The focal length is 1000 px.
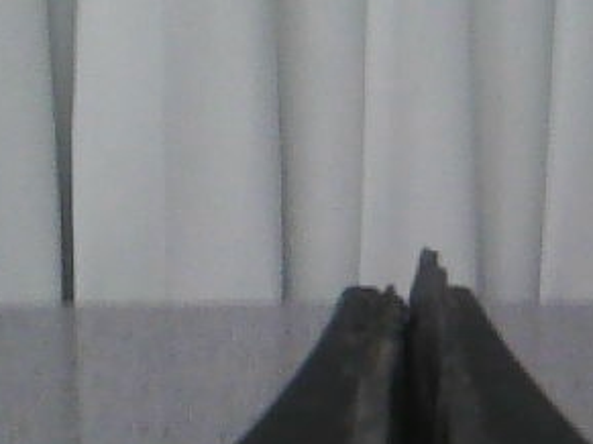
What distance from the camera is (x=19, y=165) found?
29.57 inches

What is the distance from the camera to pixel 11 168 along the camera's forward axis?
751 millimetres

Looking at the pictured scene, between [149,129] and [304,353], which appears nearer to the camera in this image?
[304,353]

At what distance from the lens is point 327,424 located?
90 millimetres

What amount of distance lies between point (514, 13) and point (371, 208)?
0.584ft

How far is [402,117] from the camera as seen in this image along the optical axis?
2.363 ft

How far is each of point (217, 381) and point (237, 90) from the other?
21.8 cm

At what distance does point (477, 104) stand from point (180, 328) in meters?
0.266

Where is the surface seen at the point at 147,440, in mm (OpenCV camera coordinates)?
(-74, 110, 536)

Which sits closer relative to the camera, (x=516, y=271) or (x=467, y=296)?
(x=467, y=296)

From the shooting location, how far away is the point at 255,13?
71.2 cm

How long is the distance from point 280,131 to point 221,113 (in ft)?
0.152

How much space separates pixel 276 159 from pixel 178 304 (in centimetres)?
13.3

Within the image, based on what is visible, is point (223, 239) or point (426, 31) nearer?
point (426, 31)

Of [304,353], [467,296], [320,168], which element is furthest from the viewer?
[320,168]

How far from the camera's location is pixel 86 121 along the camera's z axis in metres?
0.738

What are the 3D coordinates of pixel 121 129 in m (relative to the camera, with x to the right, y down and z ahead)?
(-0.125, -0.068, 0.737)

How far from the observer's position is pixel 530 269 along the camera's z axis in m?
0.751

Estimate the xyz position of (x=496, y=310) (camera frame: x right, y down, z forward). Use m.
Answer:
(0.147, 0.066, 0.734)

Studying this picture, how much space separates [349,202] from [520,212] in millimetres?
129

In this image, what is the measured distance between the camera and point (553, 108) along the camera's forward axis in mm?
706

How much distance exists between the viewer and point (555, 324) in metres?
0.697

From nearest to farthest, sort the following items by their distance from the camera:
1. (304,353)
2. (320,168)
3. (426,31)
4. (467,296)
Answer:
(467,296)
(304,353)
(426,31)
(320,168)
